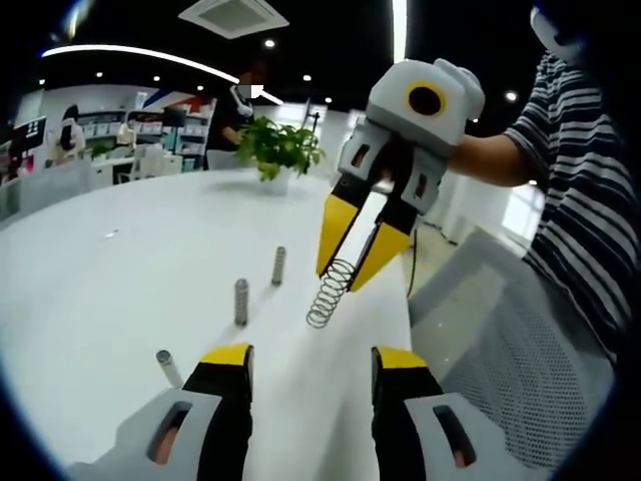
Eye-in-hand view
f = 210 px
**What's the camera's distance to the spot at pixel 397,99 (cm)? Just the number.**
11.5

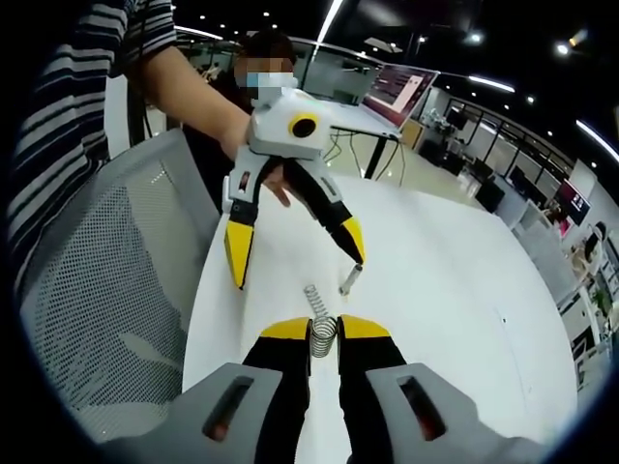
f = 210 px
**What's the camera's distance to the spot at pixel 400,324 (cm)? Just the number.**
25.6

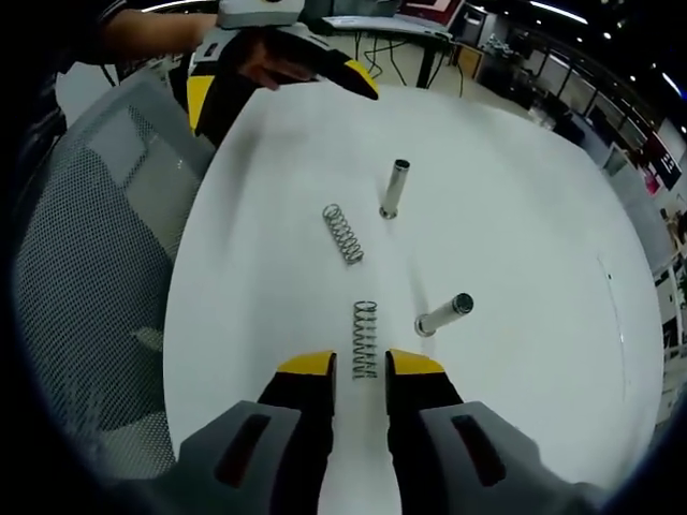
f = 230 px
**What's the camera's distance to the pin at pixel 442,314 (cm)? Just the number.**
11.5

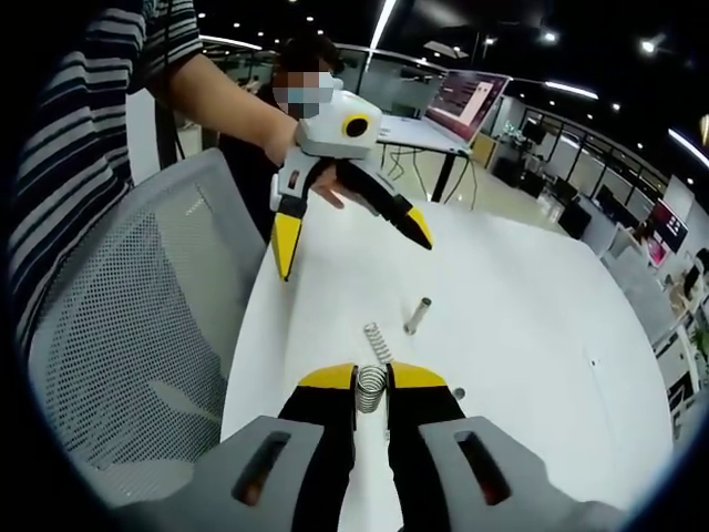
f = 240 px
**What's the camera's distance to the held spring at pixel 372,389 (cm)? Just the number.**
11.1

